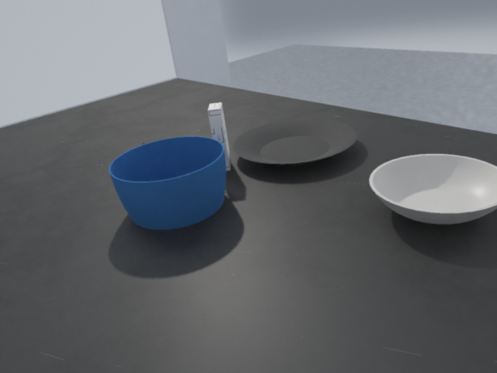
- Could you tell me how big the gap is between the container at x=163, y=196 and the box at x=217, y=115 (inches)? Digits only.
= 1
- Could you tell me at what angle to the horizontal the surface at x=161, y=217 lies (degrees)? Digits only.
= 78
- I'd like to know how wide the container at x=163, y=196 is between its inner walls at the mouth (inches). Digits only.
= 5
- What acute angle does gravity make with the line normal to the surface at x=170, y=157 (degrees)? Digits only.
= 83
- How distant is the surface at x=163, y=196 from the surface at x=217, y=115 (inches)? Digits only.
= 6
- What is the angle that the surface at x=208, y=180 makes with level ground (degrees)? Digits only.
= 86
